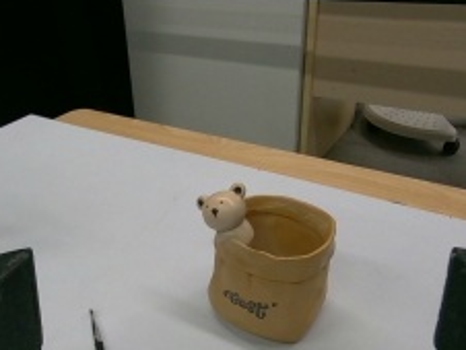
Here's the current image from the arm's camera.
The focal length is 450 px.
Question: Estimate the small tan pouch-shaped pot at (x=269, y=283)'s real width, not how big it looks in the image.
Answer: about 3.0in

